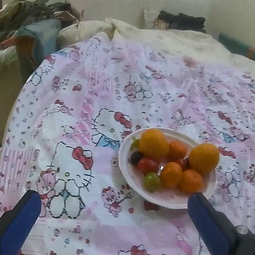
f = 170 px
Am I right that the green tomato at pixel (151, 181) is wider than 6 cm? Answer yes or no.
No.
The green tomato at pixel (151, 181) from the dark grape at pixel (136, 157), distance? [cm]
6 cm.
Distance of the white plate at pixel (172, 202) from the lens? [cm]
27 cm.
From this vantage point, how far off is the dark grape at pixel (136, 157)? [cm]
32 cm.
